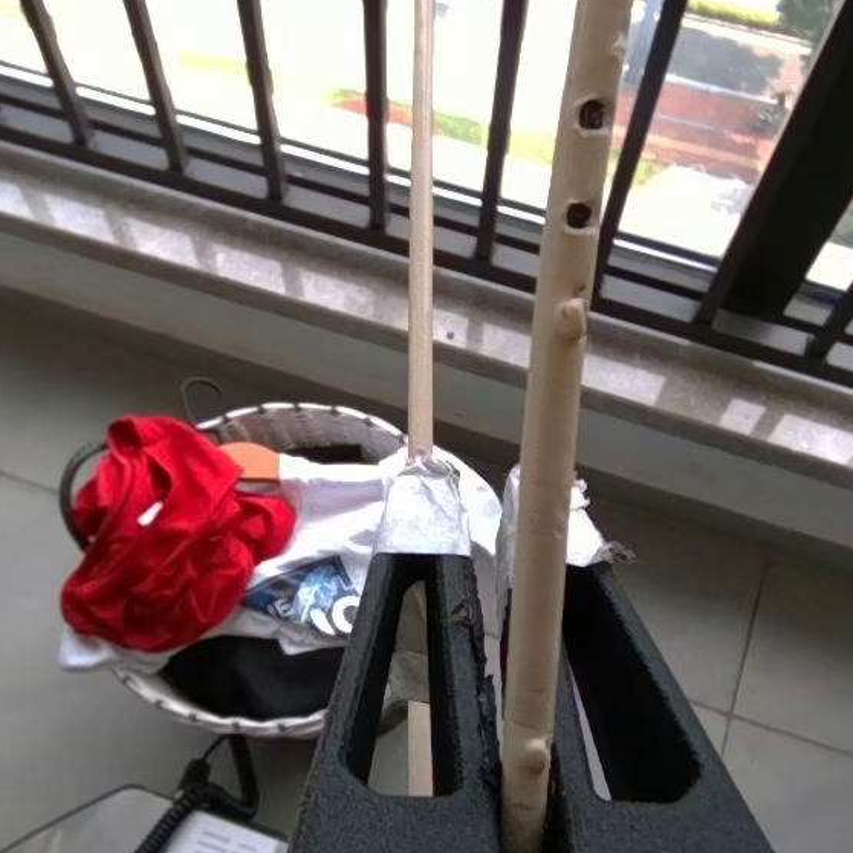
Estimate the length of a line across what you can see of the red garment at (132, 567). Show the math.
Real span: about 21.6 cm
Endpoints: (81, 633), (223, 453)
Span in pixels = sqrt((223 - 81)^2 + (633 - 453)^2) = 229 px
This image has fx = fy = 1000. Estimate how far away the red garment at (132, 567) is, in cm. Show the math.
Depth = focal length * real span / span in pixels = 1000 * 21.6 / 229 = 94.3 cm
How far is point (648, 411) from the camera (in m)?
1.116
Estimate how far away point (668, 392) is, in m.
1.116
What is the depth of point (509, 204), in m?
1.082
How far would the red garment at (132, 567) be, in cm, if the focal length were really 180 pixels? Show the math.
Depth = focal length * real span / span in pixels = 180 * 21.6 / 229 = 17.0 cm
